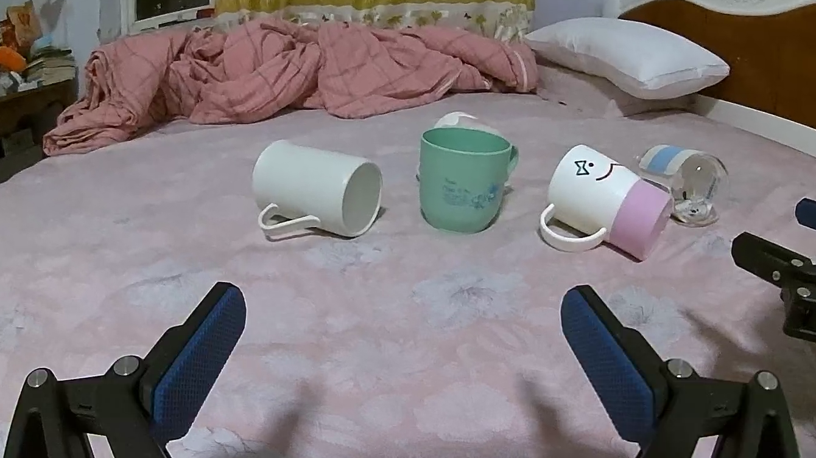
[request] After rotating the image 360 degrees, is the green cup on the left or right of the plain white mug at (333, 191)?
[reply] right
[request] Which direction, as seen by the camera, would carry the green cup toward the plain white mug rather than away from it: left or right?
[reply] left
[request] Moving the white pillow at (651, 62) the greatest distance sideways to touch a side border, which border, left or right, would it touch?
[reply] left
